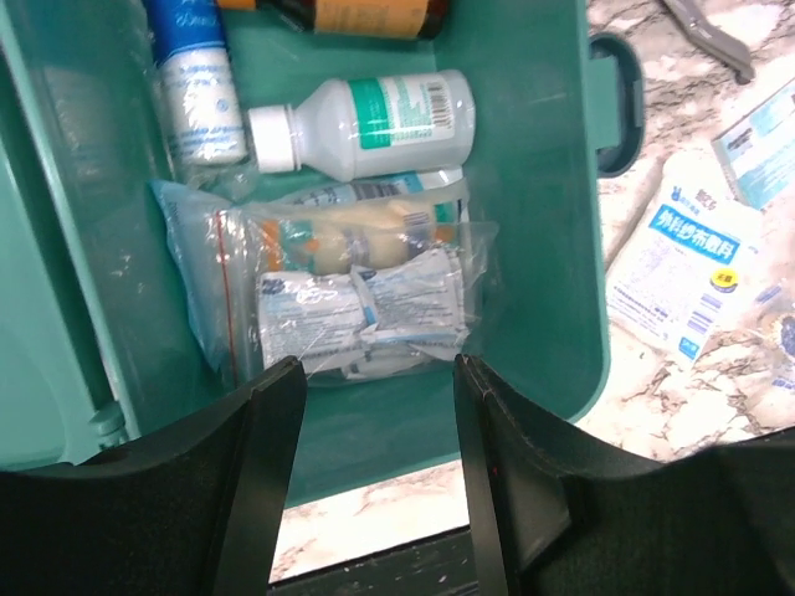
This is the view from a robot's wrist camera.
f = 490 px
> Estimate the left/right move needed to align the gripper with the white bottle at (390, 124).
right 0.3 centimetres
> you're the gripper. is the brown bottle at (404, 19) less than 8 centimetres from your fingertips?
no
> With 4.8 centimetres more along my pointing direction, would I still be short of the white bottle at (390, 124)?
yes
